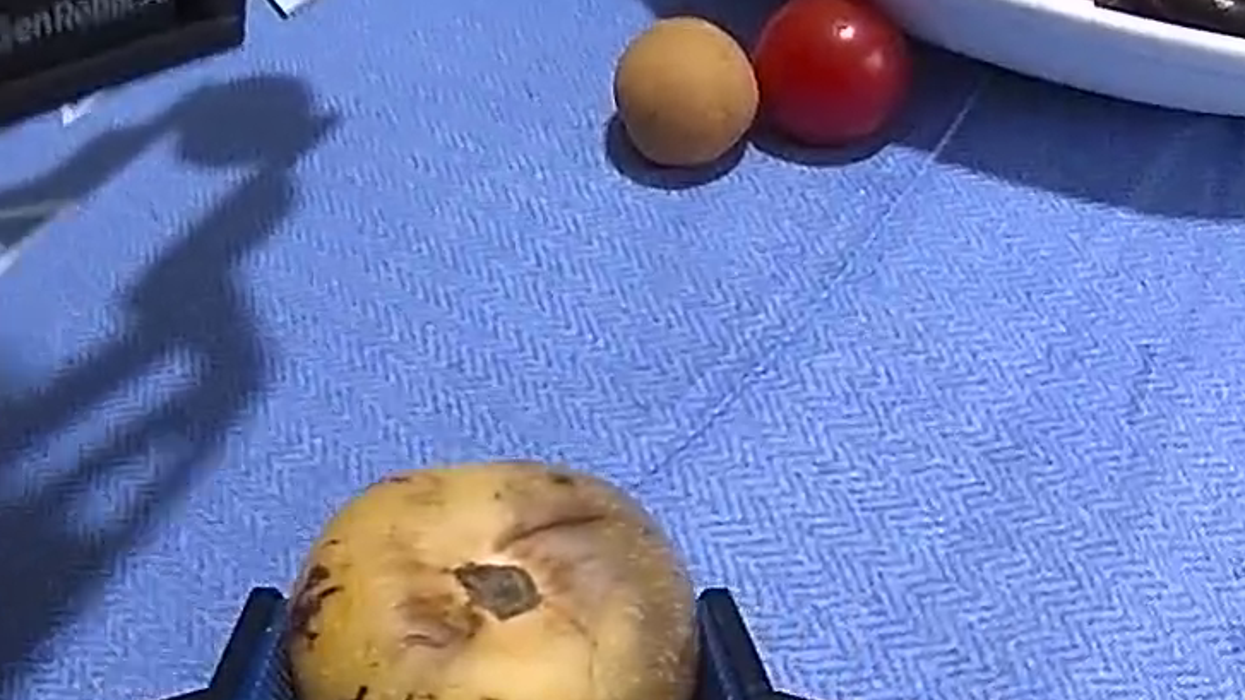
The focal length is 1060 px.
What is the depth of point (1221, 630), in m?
0.123
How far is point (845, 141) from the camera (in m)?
0.192
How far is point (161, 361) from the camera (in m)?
0.189
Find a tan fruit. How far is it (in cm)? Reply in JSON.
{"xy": [492, 630], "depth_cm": 10.8}
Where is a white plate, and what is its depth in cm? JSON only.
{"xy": [987, 4], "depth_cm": 16.5}
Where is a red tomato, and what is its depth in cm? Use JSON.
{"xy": [826, 59], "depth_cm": 18.4}
